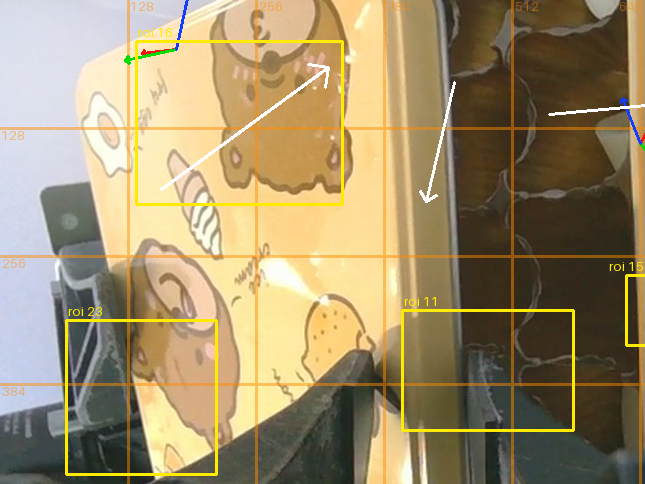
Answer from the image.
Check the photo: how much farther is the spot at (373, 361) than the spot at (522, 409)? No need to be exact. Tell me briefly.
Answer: 2 inches.
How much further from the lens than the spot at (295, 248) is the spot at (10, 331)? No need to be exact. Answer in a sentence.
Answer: Depth difference is 25 inches.
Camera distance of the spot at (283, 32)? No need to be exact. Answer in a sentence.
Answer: The spot at (283, 32) sits about 6 inches away.
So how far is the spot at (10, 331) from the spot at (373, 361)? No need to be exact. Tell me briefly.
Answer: ~30 inches
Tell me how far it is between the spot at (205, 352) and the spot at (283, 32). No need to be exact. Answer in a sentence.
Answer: That's roughly 4 inches.
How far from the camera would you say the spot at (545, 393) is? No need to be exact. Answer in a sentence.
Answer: It's roughly 6 inches from the lens.
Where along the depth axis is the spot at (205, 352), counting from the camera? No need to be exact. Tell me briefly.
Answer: 9 inches from the camera.
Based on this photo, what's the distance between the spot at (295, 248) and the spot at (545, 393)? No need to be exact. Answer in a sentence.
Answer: It comes to 3 inches.
